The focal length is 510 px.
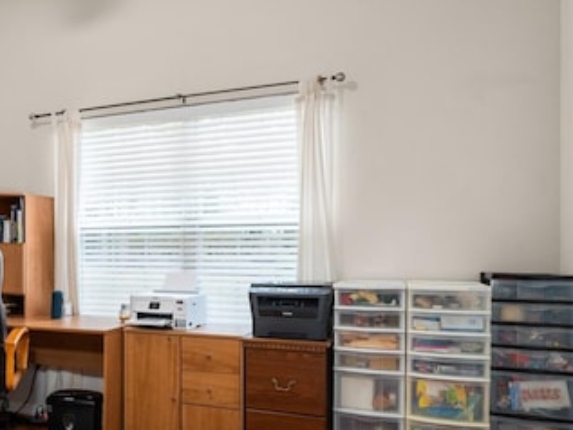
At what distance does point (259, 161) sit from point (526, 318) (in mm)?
1635

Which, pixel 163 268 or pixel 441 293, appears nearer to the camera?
pixel 441 293

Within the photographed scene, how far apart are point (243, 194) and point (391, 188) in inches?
34.1

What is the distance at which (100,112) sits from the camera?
11.3 ft

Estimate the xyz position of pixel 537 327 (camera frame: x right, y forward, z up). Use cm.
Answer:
(108, 248, -52)

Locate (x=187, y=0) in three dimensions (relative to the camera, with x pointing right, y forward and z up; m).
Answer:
(-0.67, 3.37, 1.38)

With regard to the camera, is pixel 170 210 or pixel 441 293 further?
pixel 170 210

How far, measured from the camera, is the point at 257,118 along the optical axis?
3.23 metres

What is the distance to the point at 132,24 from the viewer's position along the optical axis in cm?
344

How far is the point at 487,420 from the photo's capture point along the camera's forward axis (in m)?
2.43

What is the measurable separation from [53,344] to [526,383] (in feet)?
9.05

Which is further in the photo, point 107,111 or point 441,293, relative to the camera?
point 107,111

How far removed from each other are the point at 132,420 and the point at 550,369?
2.10 m

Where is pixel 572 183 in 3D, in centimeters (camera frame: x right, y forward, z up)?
(128, 269, 13)

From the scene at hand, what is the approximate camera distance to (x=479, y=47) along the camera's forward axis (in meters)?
2.99

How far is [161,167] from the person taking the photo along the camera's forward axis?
3357mm

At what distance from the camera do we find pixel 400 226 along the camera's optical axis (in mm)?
2983

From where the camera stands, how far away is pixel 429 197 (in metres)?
2.97

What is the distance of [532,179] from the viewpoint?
9.47 ft

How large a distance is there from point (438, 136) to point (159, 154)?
168 centimetres

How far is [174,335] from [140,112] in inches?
61.5
